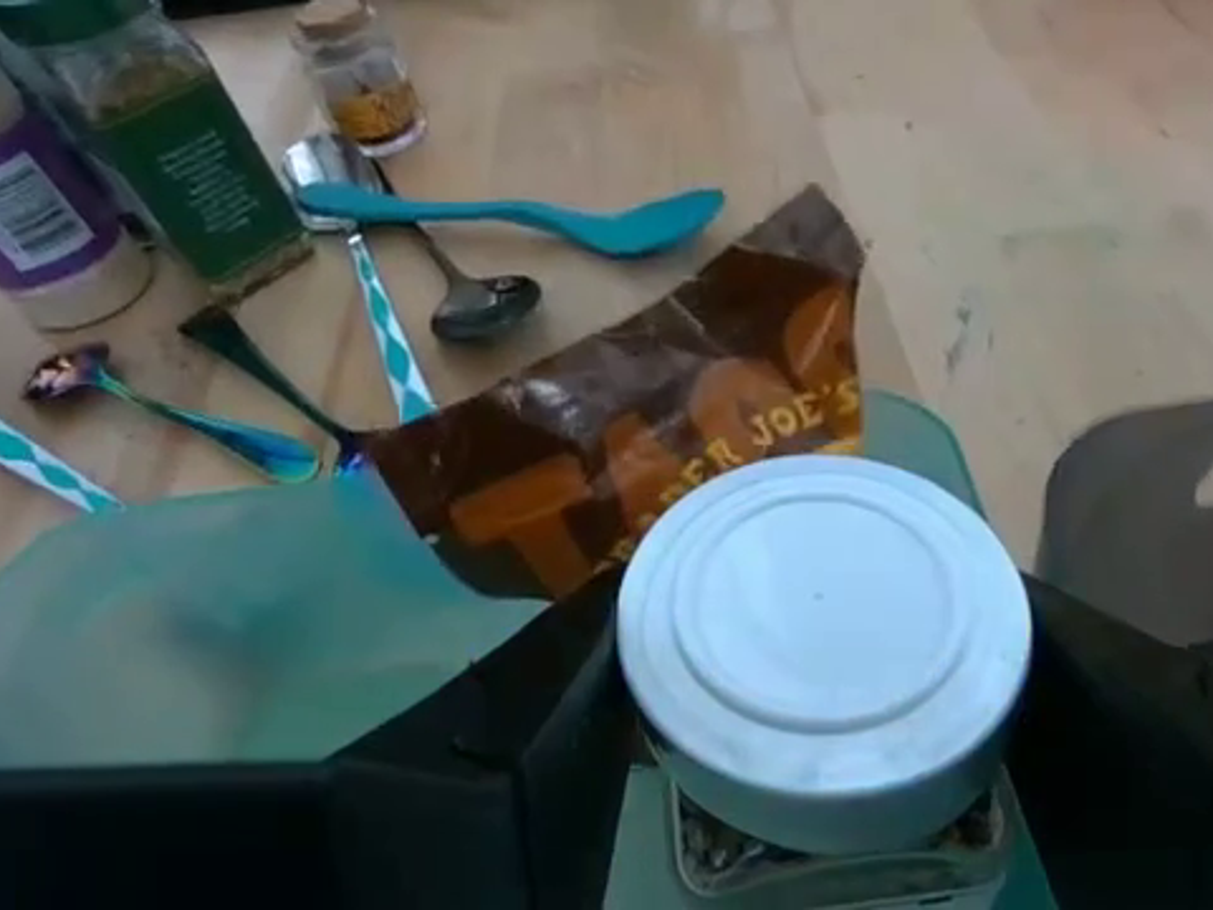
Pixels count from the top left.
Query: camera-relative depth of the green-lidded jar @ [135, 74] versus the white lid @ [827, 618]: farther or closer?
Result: farther
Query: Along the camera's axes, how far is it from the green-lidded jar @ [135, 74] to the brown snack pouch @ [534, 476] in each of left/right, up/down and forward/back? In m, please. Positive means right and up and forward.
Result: [0.156, -0.121, -0.138]
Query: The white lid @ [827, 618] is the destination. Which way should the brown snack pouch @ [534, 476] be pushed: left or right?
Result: right
